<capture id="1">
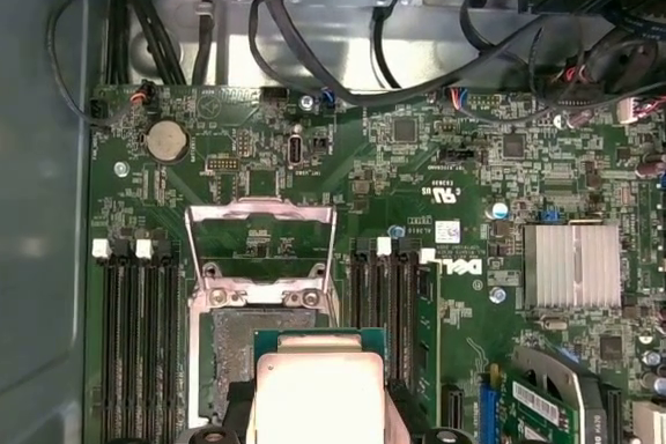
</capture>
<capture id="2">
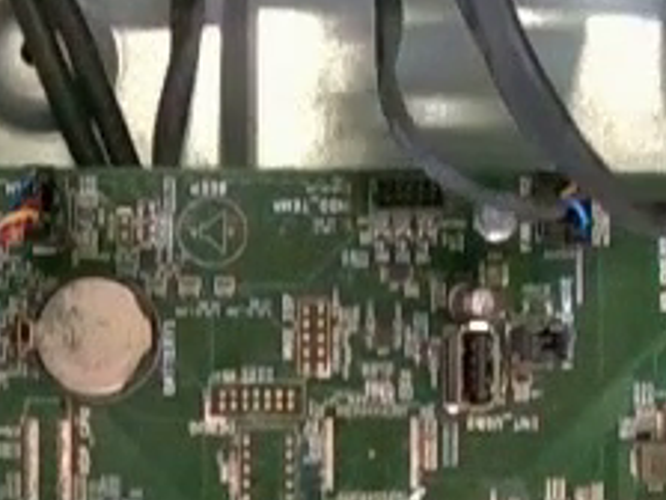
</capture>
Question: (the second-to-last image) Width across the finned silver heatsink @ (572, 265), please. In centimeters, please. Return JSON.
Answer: {"estimate_cm": 4.6}

